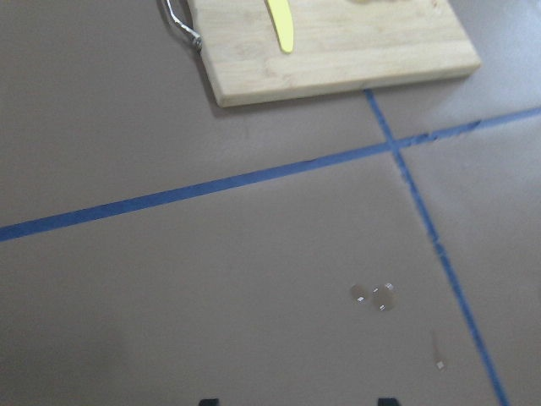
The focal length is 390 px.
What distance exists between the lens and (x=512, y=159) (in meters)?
0.453

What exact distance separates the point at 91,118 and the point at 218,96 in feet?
0.346

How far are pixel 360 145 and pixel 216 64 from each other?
15.6cm

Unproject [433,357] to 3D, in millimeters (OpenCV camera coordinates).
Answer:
(137, 128, 331)

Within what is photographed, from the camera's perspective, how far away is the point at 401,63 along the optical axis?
42.5 centimetres

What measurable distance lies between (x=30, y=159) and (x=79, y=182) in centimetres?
3.8

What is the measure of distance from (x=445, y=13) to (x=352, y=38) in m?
0.157

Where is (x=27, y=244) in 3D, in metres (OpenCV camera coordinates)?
(-0.165, 0.027, 0.266)

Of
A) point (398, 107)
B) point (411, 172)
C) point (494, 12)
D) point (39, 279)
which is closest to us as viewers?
point (39, 279)

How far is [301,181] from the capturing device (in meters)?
0.352

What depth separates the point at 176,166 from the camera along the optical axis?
320 mm

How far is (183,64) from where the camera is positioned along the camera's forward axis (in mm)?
357

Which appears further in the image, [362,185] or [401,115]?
[401,115]

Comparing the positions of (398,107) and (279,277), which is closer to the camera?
(279,277)

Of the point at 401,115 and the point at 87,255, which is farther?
the point at 401,115

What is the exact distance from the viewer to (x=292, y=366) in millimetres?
292

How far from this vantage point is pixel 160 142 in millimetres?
323

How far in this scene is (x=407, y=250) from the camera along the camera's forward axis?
362mm

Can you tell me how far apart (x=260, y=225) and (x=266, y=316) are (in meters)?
0.073

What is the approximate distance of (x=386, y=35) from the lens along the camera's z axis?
43.4 cm

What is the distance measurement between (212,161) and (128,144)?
2.69 inches

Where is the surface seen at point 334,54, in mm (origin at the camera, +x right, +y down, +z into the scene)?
(64, -153, 398)

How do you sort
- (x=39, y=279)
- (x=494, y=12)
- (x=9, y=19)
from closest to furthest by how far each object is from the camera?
(x=39, y=279)
(x=9, y=19)
(x=494, y=12)
